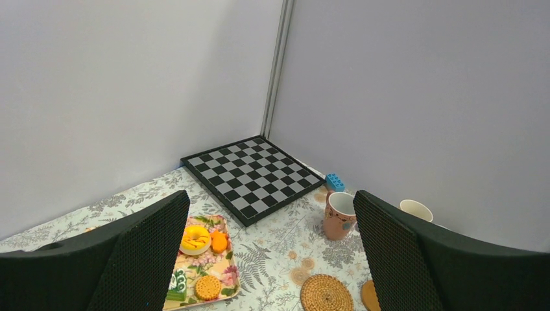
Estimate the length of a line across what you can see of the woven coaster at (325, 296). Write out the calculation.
Physical size ≈ 10.3 cm
Opposite edges: (301, 292), (349, 292)
Size in the image = 349 - 301 = 48 px
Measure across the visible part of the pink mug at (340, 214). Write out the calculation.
Physical size ≈ 11.5 cm
Opposite edges: (337, 239), (343, 192)
Size in the image = sqrt((343 - 337)^2 + (239 - 192)^2) = 47 px
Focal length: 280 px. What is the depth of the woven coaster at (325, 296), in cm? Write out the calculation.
Distance = focal length * physical size / size in the image = 280 * 10.3 / 48 = 60.1 cm
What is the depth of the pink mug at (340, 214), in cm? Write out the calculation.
Distance = focal length * physical size / size in the image = 280 * 11.5 / 47 = 68.5 cm
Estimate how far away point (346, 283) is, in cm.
59.6
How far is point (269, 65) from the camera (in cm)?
94.1
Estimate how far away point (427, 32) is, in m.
0.669
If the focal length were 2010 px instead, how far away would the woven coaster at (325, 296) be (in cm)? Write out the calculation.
Distance = focal length * physical size / size in the image = 2010 * 10.3 / 48 = 431.3 cm
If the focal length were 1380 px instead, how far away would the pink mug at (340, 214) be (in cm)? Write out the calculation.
Distance = focal length * physical size / size in the image = 1380 * 11.5 / 47 = 337.7 cm
